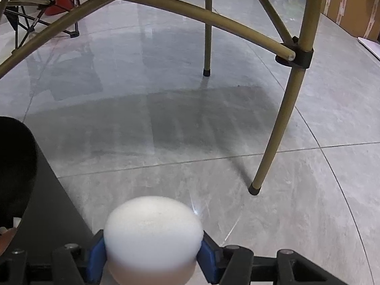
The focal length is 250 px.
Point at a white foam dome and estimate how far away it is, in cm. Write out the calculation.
Pixel: (152, 230)
Endpoints: (105, 246), (201, 246)
Size in pixels = 201 − 105 = 96 px
Physical size ≈ 4.6 cm
Distance from the camera = focal length × physical size ÷ size in pixels = 250 × 4.6 ÷ 96 = 12.0 cm
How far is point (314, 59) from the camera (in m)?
0.804
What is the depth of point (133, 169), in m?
0.539
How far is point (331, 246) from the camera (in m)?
0.402
